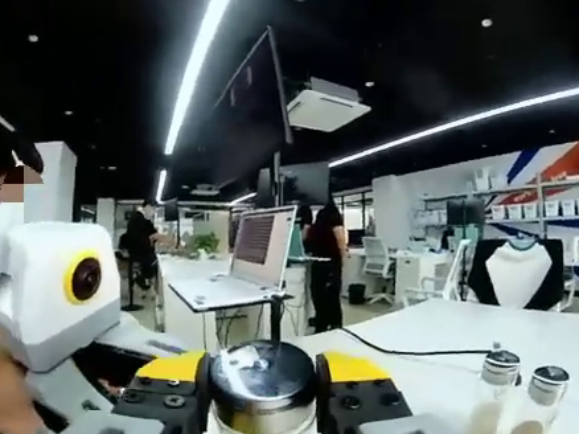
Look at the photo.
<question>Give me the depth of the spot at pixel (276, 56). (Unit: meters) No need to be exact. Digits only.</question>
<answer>0.6</answer>
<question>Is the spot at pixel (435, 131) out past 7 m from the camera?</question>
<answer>no</answer>
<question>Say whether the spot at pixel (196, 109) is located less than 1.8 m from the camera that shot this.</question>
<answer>no</answer>
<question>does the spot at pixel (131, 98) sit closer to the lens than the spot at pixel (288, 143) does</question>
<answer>no</answer>
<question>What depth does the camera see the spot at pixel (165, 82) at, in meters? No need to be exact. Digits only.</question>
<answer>2.8</answer>
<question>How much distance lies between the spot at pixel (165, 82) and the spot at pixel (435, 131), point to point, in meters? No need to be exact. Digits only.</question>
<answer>3.7</answer>
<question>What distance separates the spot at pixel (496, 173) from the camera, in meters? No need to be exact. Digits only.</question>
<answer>4.1</answer>
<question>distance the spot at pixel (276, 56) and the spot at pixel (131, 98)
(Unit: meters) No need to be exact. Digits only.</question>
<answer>3.3</answer>
